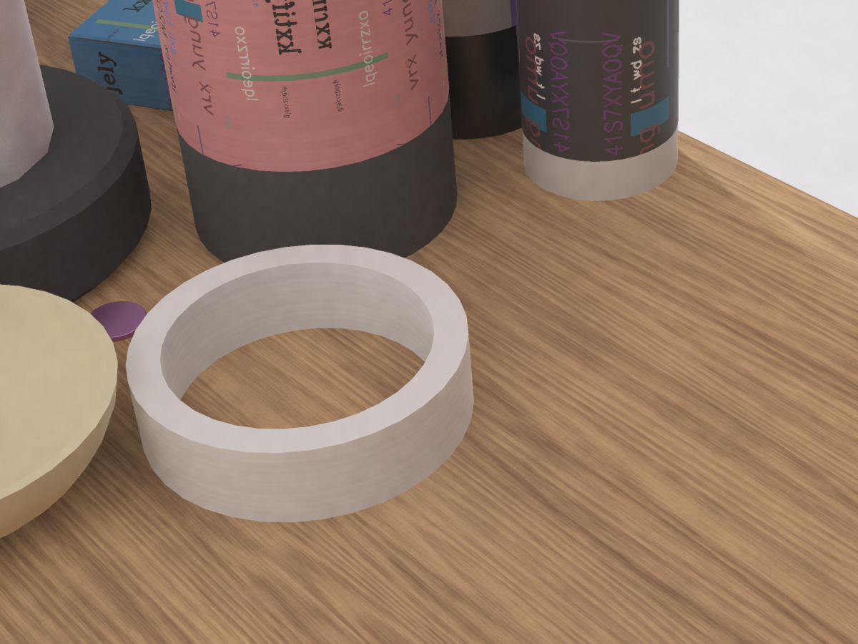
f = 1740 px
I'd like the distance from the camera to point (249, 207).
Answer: 53.5 cm.
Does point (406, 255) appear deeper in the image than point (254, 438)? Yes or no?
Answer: Yes.
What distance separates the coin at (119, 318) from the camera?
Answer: 53.3 cm.
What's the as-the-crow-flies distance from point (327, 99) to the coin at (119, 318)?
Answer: 9.5 cm.
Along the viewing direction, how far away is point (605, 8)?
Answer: 52.9 cm.
